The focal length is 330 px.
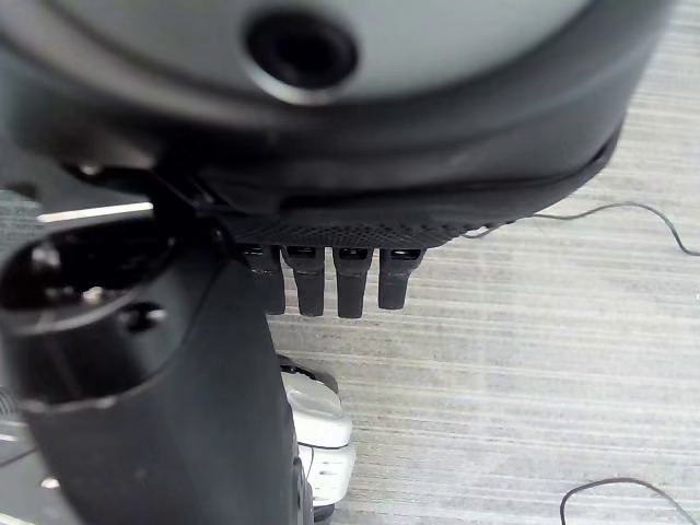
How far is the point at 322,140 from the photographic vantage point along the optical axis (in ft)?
0.18

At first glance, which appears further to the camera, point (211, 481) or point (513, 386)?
point (513, 386)

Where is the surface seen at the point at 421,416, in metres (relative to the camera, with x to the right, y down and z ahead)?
(0.126, 0.246, 0.571)

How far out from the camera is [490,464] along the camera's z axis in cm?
55.4

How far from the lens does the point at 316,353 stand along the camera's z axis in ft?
1.98

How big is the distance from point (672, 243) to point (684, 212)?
7.6 centimetres

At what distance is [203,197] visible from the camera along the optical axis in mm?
63

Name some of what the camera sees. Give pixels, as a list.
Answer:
- floor [525,362]

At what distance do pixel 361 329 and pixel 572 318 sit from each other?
0.38 metres

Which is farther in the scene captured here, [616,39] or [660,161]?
[660,161]

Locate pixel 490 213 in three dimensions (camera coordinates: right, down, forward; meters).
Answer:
(0.030, -0.013, 0.070)

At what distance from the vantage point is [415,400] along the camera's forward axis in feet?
1.89

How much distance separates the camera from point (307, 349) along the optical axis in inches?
23.90

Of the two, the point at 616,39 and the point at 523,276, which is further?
the point at 523,276

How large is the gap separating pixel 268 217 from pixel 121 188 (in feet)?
0.09

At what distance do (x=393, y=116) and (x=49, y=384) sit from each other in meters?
0.06

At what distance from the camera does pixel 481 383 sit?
57.6 centimetres

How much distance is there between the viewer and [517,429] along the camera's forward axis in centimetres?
56.2
